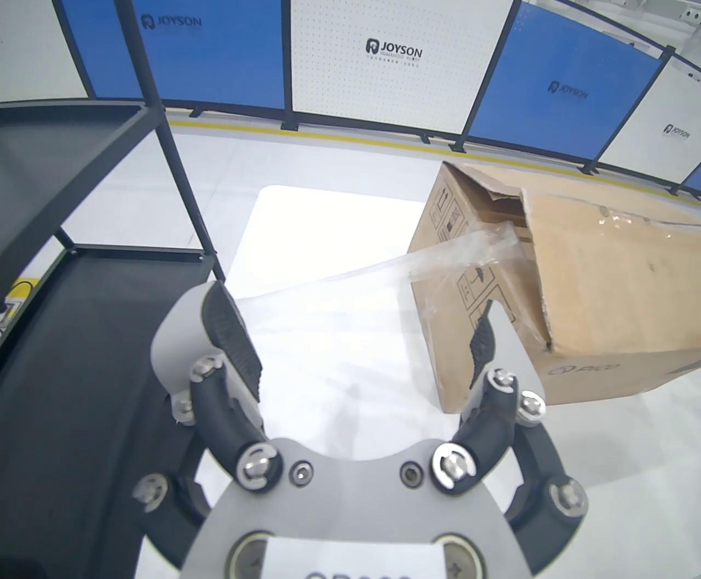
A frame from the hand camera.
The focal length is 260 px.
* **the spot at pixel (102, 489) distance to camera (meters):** 0.357
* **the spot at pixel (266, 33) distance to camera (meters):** 1.644
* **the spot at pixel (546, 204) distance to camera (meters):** 0.187
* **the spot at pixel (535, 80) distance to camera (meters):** 1.919
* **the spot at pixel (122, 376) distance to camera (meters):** 0.468
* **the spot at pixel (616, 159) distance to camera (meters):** 2.394
